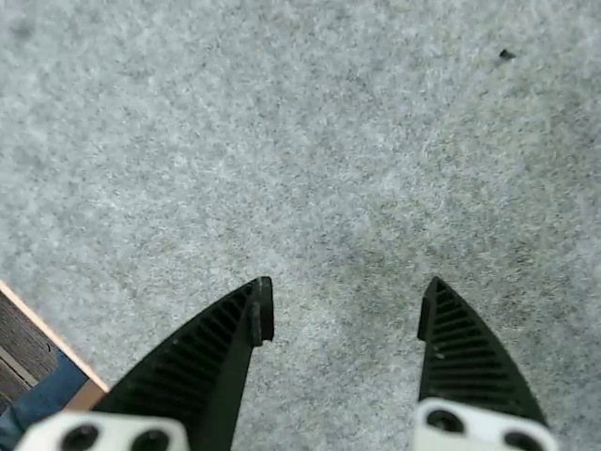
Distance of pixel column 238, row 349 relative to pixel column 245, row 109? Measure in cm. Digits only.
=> 8.5
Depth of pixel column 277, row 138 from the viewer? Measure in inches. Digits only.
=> 6.1
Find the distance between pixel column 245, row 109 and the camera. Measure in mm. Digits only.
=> 153
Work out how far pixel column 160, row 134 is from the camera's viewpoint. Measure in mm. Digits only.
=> 158
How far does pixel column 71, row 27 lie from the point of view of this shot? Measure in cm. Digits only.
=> 14.8
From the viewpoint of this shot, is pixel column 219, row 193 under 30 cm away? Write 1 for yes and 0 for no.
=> 1
